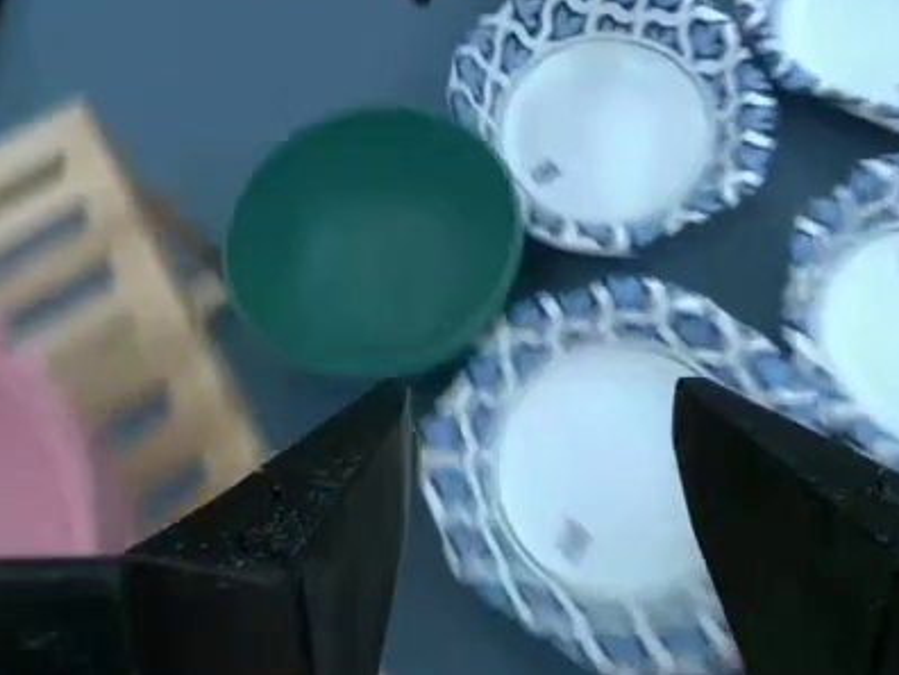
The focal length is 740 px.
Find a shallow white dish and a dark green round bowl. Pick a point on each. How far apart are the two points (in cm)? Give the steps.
Shallow white dish: at (609, 82), depth ≈ 46.9 cm
Dark green round bowl: at (371, 251), depth ≈ 41.3 cm
Gap in the image plane ≈ 18.1 cm
Depth gap = 46.9 - 41.3 = 5.6 cm
Total distance = √(gap in the image plane² + depth gap²) = √(18.1² + 5.6²) = 18.9 cm
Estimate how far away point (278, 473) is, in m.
0.074
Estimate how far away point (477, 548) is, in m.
0.340
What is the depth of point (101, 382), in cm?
25.0
